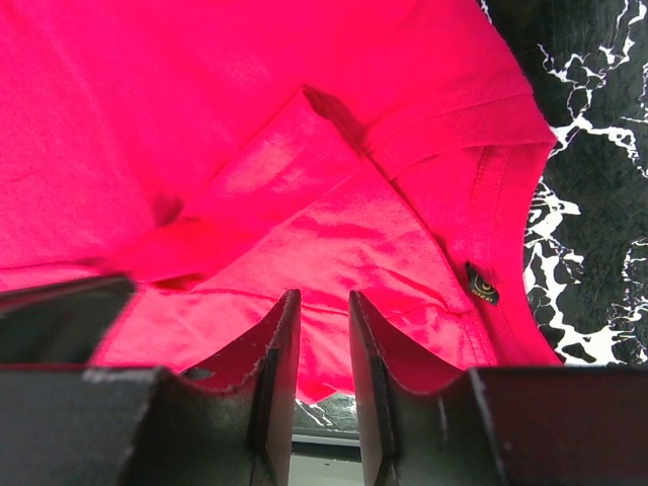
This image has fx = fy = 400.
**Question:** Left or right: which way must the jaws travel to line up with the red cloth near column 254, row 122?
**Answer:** Looks like left.

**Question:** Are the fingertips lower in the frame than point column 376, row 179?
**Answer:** Yes.

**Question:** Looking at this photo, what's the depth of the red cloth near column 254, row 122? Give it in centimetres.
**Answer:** The camera is 18.6 centimeters from the red cloth near column 254, row 122.

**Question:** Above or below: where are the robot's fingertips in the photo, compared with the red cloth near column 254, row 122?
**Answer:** The robot's fingertips appear below the red cloth near column 254, row 122 in the photo.

